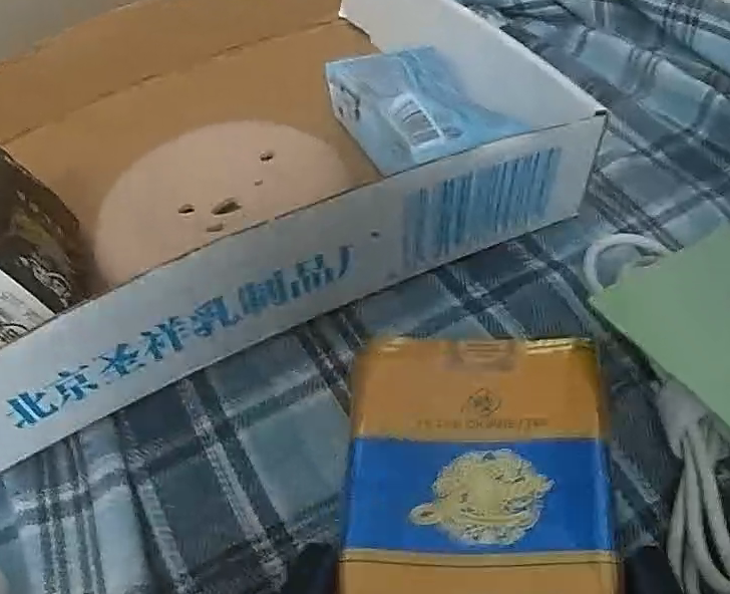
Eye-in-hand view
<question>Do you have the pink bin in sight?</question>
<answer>no</answer>
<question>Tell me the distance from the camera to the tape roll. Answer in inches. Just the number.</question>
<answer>can't see any tape roll</answer>
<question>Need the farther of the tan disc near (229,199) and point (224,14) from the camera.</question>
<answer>point (224,14)</answer>
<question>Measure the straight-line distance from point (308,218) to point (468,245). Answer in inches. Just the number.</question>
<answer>2</answer>
